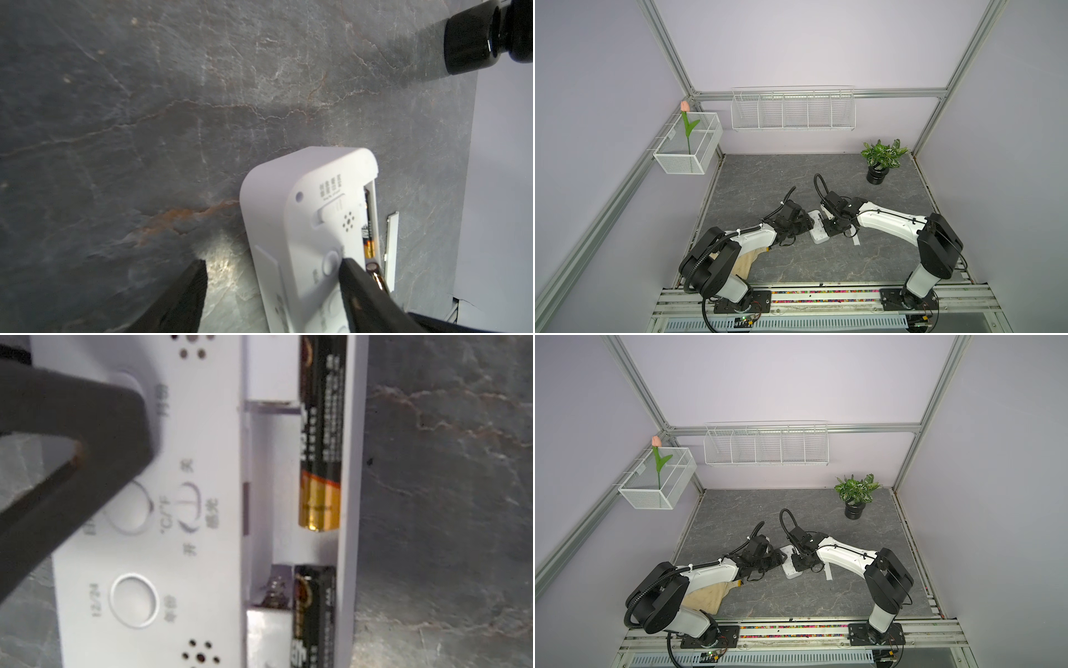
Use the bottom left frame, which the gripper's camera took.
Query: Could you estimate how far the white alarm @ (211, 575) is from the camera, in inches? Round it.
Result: 4 inches
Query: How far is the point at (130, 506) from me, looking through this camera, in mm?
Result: 105 millimetres
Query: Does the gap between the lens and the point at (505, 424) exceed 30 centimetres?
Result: nope
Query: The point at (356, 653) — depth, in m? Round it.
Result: 0.14 metres
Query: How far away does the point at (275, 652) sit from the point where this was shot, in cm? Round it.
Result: 10 centimetres
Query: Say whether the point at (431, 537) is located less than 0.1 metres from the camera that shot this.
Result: nope
